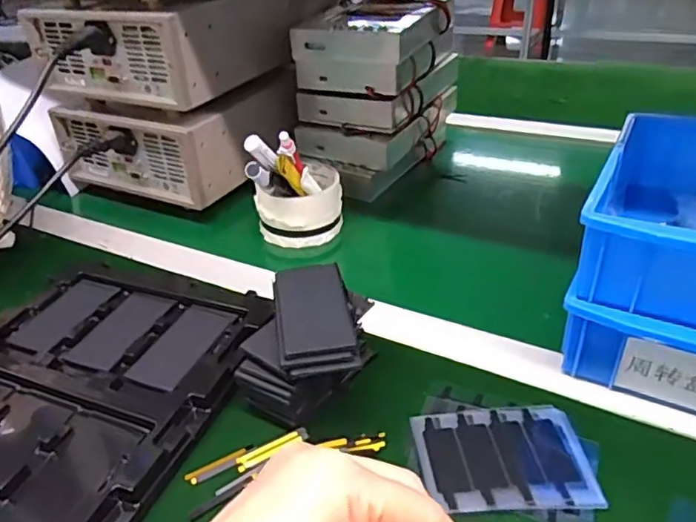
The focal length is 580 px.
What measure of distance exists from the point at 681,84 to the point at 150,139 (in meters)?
0.794

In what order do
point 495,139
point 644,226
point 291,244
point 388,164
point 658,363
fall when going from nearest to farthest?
point 644,226 < point 658,363 < point 291,244 < point 388,164 < point 495,139

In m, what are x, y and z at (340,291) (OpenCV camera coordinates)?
(-0.005, 0.020, 0.391)

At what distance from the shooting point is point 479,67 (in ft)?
3.515

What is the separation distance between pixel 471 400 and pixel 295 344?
5.23 inches

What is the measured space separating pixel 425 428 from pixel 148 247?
346 millimetres

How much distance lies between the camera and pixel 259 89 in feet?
2.111

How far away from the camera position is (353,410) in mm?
393

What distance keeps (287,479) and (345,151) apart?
507 millimetres

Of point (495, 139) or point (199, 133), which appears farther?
point (495, 139)

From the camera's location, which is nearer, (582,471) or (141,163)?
(582,471)

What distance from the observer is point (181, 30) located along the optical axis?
1.727ft

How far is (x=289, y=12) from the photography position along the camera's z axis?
26.24 inches

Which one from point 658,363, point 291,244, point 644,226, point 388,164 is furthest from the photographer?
point 388,164

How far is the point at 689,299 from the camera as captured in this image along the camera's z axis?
0.346 metres

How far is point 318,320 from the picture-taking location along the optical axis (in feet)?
1.209

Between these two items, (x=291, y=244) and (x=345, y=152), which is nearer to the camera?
(x=291, y=244)

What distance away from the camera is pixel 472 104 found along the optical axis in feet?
3.610

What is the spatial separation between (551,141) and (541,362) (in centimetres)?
40.2

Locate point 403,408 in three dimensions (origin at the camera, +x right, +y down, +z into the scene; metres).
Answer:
(0.037, 0.100, 0.393)

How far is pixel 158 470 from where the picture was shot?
0.339 meters

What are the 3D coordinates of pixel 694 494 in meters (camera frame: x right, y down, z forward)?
(0.190, 0.128, 0.332)

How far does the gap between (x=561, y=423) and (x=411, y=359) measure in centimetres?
10.7
